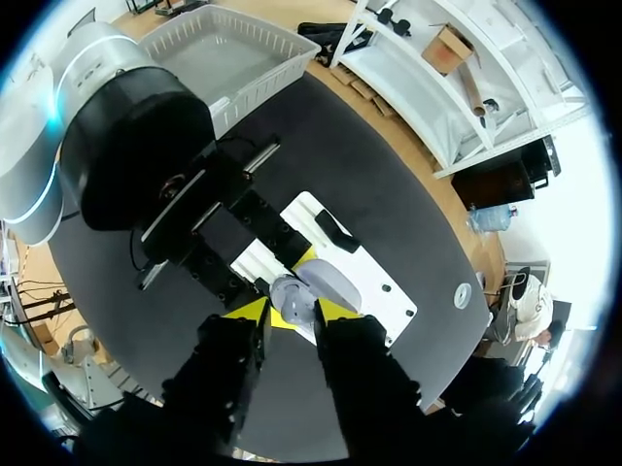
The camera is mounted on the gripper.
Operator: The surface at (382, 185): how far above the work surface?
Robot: About 0.0 centimeters.
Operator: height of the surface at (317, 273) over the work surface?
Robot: About 17.3 centimeters.
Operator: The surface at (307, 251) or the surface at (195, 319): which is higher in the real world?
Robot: The surface at (307, 251).
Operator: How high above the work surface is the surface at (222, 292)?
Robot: About 16.3 centimeters.
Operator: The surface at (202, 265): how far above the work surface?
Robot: About 16.4 centimeters.
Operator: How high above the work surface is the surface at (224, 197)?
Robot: About 17.0 centimeters.
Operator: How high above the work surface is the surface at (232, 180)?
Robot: About 17.1 centimeters.
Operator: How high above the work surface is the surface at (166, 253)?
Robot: About 17.2 centimeters.
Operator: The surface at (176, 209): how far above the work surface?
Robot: About 17.4 centimeters.
